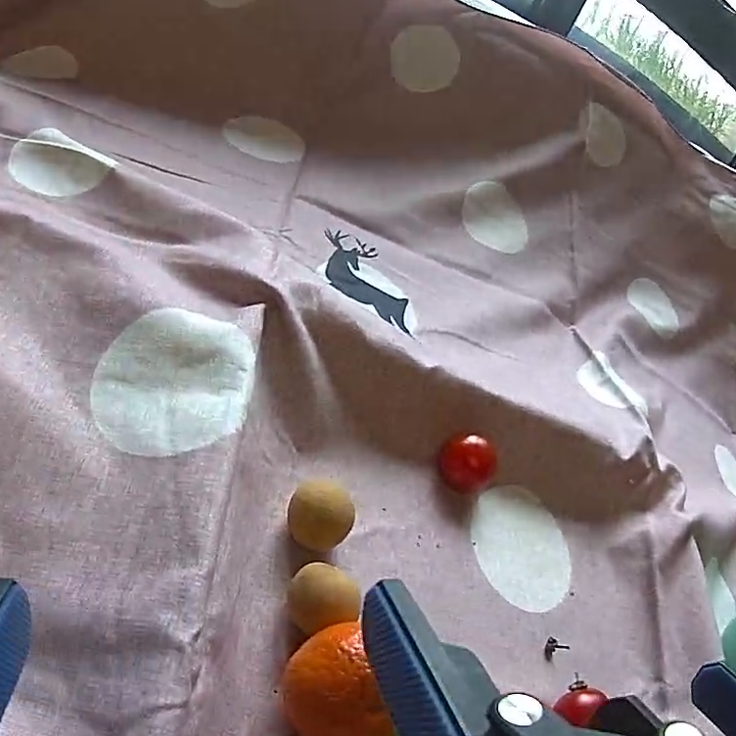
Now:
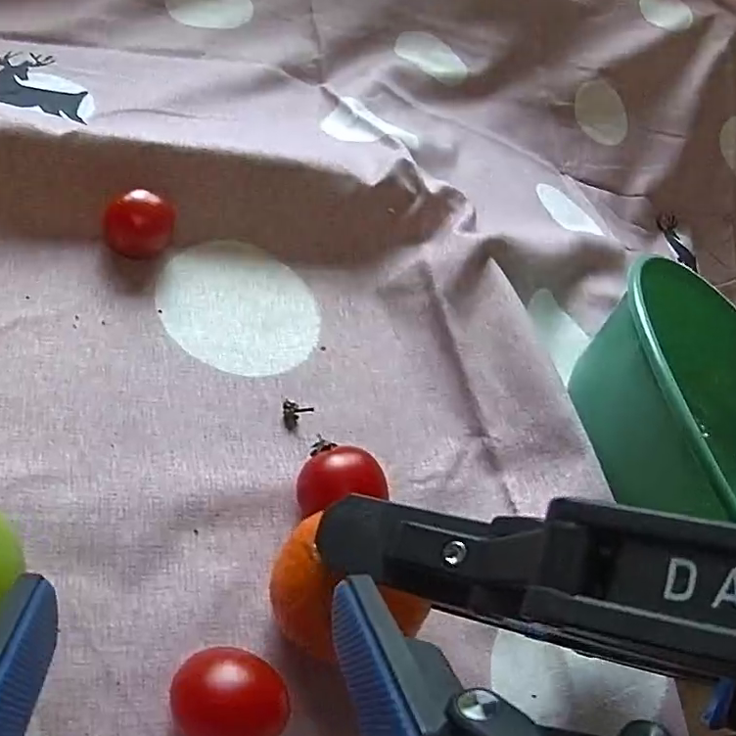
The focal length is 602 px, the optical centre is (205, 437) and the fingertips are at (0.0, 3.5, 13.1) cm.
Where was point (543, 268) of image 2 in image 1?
[718, 539]
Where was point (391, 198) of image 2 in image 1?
[634, 471]
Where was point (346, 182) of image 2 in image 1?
[608, 453]
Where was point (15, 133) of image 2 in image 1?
[391, 354]
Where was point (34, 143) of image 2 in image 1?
[405, 368]
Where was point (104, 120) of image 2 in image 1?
[426, 338]
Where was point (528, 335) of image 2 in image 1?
[706, 605]
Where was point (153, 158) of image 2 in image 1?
[487, 407]
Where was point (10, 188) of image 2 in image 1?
[376, 400]
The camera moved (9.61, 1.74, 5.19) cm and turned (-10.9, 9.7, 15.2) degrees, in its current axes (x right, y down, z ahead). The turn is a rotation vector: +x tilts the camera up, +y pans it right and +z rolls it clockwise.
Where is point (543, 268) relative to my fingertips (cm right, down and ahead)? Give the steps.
In image 1: (718, 539)
Lens distortion: too large to triangulate
Depth by eye ≈ 27.8 cm
Right of the camera ≈ 18.2 cm
Down from the camera ≈ -9.1 cm
From the fingertips = (right, down, depth) − fingertips = (18.2, -9.1, 27.8) − (0.0, 3.5, 13.1) = (18.2, -12.6, 14.7) cm
Is that point where the fingertips would close? no
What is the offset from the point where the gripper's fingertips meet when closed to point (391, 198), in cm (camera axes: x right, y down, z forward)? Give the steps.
In image 1: (634, 471)
Lens distortion: too large to triangulate
Depth by eye ≈ 25.3 cm
Right of the camera ≈ 8.6 cm
Down from the camera ≈ -11.0 cm
From the fingertips = (right, down, depth) − fingertips = (8.6, -11.0, 25.3) − (0.0, 3.5, 13.1) = (8.6, -14.5, 12.2) cm
Is that point where the fingertips would close? no
